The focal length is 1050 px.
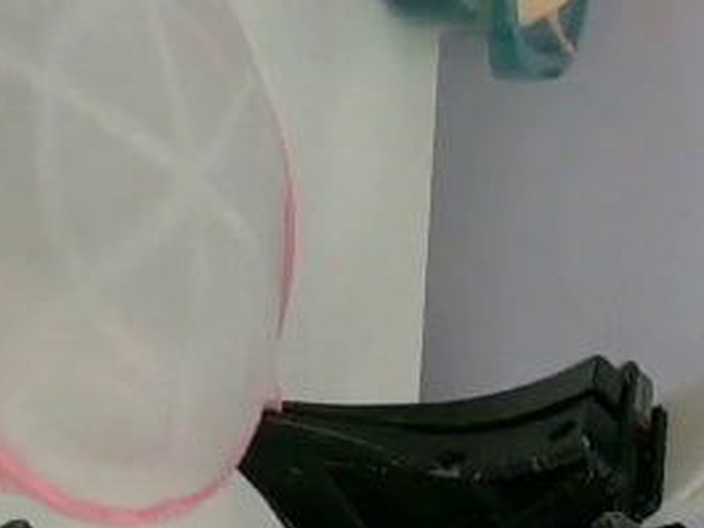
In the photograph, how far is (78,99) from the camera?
229 millimetres

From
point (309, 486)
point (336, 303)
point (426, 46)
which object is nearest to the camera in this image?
point (309, 486)

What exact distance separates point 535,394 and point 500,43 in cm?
31.7

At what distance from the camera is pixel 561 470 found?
27.8 cm

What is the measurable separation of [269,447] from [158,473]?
6.6 centimetres

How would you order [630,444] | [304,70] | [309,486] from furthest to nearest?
[304,70]
[309,486]
[630,444]

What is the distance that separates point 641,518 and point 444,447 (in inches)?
2.29

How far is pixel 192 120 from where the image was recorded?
261 mm

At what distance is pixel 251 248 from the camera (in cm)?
28.4

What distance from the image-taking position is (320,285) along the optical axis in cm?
58.1

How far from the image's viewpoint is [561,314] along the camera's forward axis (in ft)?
2.61

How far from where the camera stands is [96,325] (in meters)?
0.23

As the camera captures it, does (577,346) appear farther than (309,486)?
Yes

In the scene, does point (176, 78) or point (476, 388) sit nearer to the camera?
point (176, 78)

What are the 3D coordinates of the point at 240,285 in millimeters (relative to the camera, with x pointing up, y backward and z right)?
(-6, -280, -30)

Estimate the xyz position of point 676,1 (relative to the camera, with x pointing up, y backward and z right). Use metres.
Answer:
(0.173, -0.731, 0.216)

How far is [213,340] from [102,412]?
46mm

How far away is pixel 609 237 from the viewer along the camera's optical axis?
0.77 meters

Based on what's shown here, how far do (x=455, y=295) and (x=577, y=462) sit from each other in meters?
0.55

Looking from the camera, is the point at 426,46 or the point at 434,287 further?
the point at 434,287

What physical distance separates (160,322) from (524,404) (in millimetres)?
113

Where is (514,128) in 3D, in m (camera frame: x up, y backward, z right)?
(0.096, -0.783, 0.117)

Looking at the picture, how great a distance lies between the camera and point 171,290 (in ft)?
0.83
